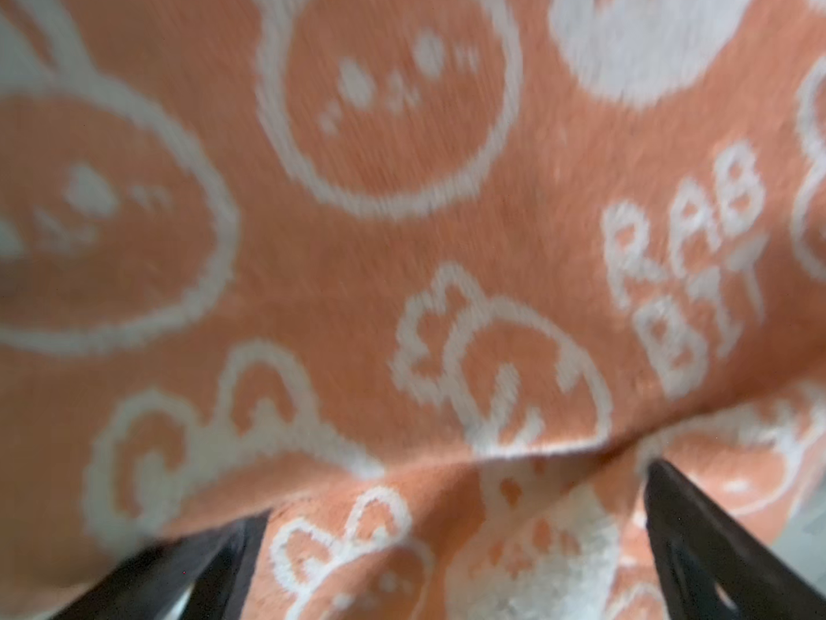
Q1. am i left of the orange towel near (401, 226)
A1. No

Q2. Estimate the distance from the camera to the orange towel near (401, 226). Roughly is fine.
A2. Approximately 3 in

